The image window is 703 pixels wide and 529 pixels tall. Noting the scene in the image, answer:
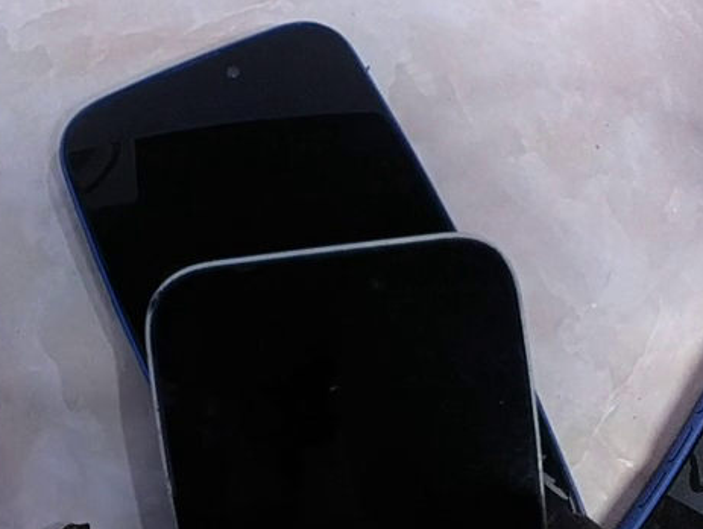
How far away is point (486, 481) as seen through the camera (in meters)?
0.101

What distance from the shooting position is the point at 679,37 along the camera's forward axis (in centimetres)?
16.0

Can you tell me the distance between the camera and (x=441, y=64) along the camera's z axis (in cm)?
13.6

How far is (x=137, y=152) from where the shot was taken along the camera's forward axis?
0.107 meters

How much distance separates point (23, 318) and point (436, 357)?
90 millimetres

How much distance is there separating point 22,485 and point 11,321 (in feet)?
0.121

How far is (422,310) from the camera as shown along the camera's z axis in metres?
0.105

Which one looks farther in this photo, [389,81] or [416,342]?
[389,81]

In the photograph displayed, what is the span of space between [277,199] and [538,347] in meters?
0.069

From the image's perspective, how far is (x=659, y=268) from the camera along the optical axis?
0.134 metres

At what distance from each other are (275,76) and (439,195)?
0.047 meters

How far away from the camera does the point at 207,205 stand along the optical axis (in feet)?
0.352

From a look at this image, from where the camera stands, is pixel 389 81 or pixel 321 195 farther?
pixel 389 81

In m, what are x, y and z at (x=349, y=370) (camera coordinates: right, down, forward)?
(0.000, 0.020, 0.100)

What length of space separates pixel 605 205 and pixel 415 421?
0.081m

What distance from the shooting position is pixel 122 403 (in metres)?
0.103

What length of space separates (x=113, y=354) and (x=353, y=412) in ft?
0.171

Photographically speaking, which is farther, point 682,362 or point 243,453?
point 682,362

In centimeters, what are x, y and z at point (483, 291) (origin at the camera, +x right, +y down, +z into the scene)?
(2.7, 0.5, 10.9)

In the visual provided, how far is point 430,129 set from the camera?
130 mm

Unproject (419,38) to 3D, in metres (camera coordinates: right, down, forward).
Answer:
(0.019, -0.061, 0.137)
